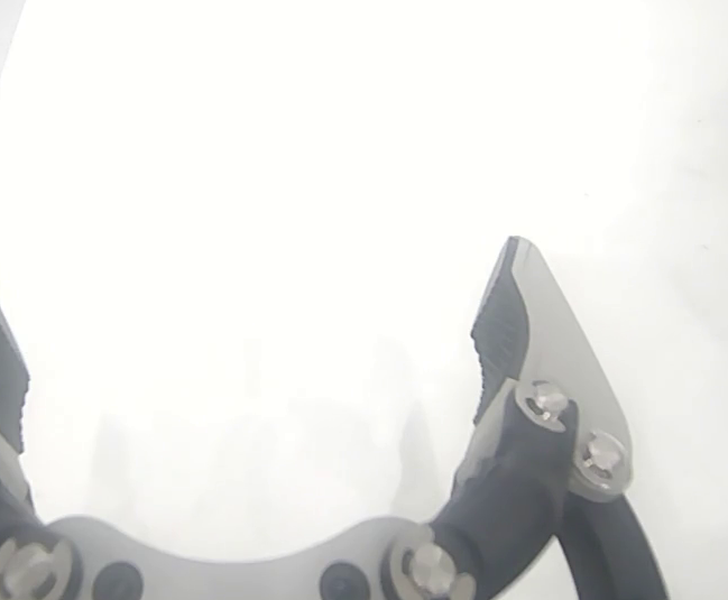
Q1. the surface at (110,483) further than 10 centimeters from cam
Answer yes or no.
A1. Yes.

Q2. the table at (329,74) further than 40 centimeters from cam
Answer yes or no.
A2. No.

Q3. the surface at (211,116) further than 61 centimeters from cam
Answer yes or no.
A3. No.

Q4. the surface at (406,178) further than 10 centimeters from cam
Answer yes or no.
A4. Yes.

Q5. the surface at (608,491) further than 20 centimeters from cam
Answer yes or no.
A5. No.

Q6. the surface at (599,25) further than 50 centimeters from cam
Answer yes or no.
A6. No.

